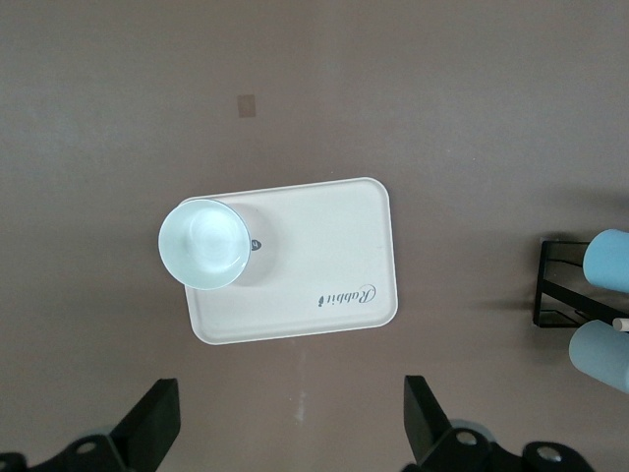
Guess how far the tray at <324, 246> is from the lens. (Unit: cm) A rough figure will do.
Roughly 56 centimeters.
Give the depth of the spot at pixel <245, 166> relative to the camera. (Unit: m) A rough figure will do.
Roughly 0.54 meters.
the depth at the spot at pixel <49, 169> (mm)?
Roughly 538 millimeters.
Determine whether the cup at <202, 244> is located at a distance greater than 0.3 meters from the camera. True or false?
True.
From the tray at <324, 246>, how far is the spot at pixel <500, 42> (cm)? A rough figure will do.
Roughly 37 centimeters.
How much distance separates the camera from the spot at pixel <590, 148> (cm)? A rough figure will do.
Roughly 54 centimeters.
